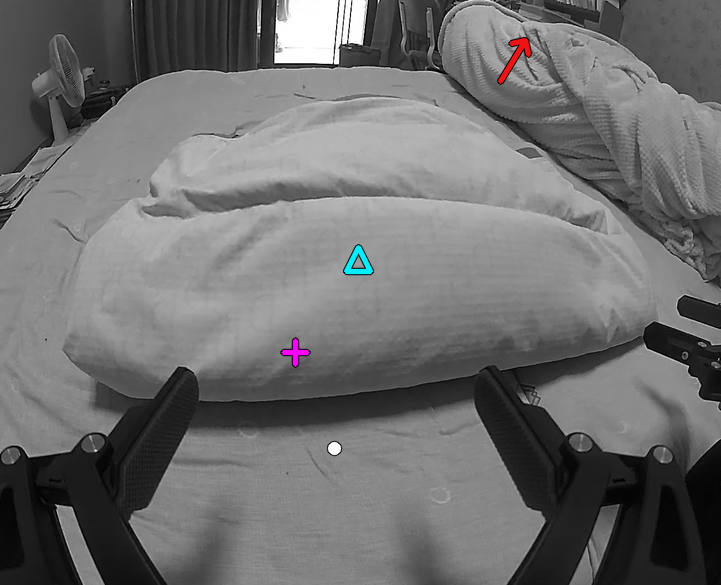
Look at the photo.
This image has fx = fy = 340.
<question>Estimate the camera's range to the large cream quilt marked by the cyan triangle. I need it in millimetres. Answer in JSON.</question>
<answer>{"result_mm": 187}</answer>
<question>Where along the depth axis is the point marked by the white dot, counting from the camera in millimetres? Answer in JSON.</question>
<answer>{"result_mm": 202}</answer>
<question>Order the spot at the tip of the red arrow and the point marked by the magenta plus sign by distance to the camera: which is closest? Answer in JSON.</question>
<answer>{"result": "point marked by the magenta plus sign"}</answer>
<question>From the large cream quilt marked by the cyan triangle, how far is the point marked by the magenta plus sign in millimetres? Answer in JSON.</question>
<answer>{"result_mm": 61}</answer>
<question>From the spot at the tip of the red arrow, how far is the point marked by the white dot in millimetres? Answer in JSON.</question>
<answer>{"result_mm": 992}</answer>
